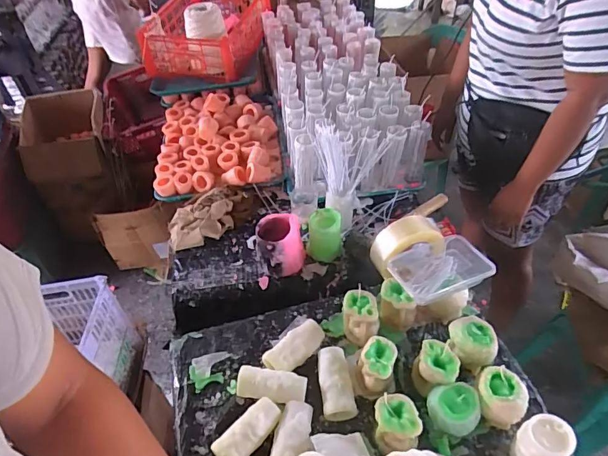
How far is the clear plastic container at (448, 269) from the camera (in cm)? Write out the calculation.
Endpoints: (398, 283), (480, 252)
Real size: about 15.4 cm
Size in the image = sqrt((480 - 398)^2 + (283 - 252)^2) = 88 px
Focal length: about 440 px
Distance from the camera = focal length * real size / size in the image = 440 * 15.4 / 88 = 77.0 cm
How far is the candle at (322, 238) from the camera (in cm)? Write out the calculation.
Endpoints: (327, 207), (323, 262)
Real size: about 11.4 cm
Size in the image = sqrt((327 - 323)^2 + (262 - 207)^2) = 55 px
Distance from the camera = focal length * real size / size in the image = 440 * 11.4 / 55 = 91.2 cm
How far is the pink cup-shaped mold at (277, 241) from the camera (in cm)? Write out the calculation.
Endpoints: (280, 213), (280, 276)
Real size: about 13.0 cm
Size in the image = 276 - 213 = 63 px
Distance from the camera = focal length * real size / size in the image = 440 * 13.0 / 63 = 90.8 cm
